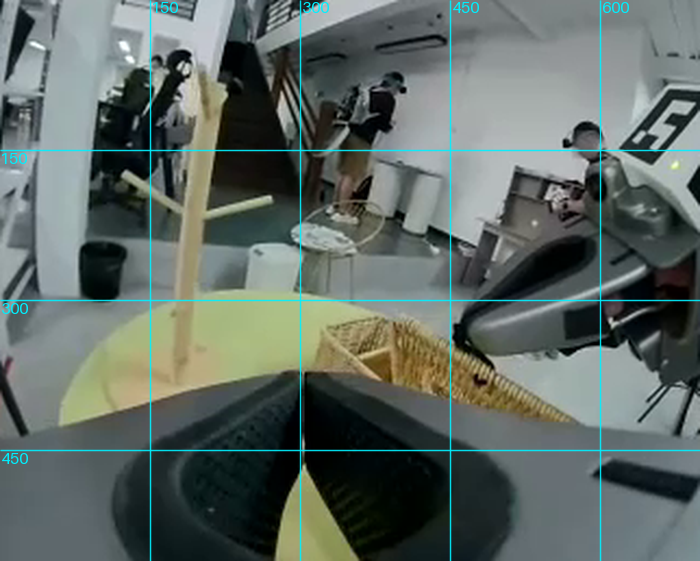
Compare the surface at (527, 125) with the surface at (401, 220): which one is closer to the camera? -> the surface at (527, 125)
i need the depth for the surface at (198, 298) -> 55 cm
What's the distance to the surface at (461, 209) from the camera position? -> 378 cm
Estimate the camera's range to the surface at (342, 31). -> 357 cm
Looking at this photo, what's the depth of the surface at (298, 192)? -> 404 cm
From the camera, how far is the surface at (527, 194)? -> 306 cm
